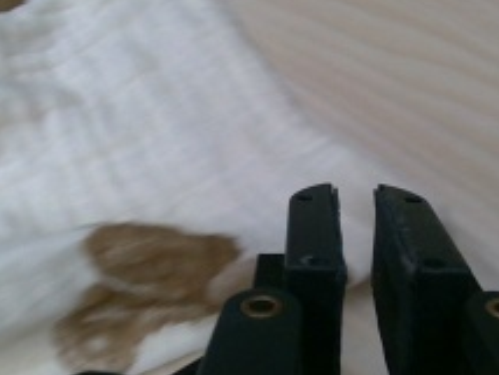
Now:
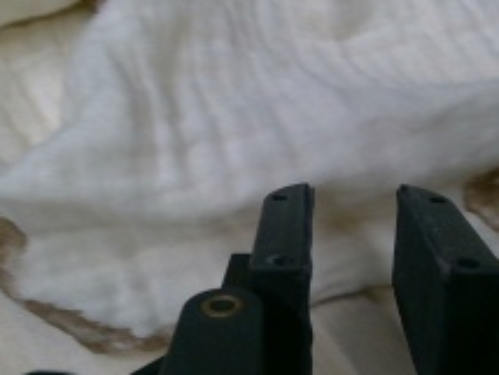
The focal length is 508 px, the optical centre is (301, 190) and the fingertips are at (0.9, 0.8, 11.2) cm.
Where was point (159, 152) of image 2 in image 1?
out of view
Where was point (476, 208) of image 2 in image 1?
[67, 347]
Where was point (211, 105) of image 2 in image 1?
out of view
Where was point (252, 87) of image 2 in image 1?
out of view
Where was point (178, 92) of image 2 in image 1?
out of view
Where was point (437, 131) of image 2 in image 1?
out of view
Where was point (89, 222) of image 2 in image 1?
out of view
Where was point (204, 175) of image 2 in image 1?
out of view
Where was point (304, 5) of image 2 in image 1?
out of view
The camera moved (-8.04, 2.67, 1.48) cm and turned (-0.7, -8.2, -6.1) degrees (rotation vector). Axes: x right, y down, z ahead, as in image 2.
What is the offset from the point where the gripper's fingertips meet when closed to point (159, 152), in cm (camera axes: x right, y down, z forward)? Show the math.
Match in image 1: out of view, so can't triangulate
Depth ≈ 10.4 cm
Right of the camera = (x - centre x) · depth / focal length = (159 - 301) · 10.4 / 508 = -2.9 cm
Down from the camera = (y - centre y) · depth / focal length = (152 - 190) · 10.4 / 508 = -0.8 cm
From the fingertips = (right, down, depth) - fingertips = (-2.9, -0.8, 10.4) - (0.9, 0.8, 11.2) = (-3.8, -1.6, -0.8) cm
Between the fingers? maybe
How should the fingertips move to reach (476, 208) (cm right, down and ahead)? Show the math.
Match in image 1: (67, 347)
Lens distortion: small
Corrected for the turn = (67, 347) rotated by (0.7, 8.2, 6.1) degrees = (137, 311)
Disparity in x = 137 - 476 = -339 px
Pixels from centre = 137 - 301 = -164 px
Depth = (focal length · move right - pixels from centre · move ahead) / disparity = (508 · (-8.04) - (-164) · 1.48) / (-339) = (-4084.32 - (-242.72)) / (-339) = -3841.6 / (-339) = 11.3 cm
Right of the camera = (x - centre x) · depth / focal length = (476 - 301) · 11.3 / 508 = 3.9 cm
Down from the camera = (y - centre y) · depth / focal length = (208 - 190) · 11.3 / 508 = 0.4 cm
From the fingertips = (right, down, depth) - fingertips = (3.9, 0.4, 11.3) - (0.9, 0.8, 11.2) = (3.0, -0.4, 0.1) cm
Between the fingers? maybe
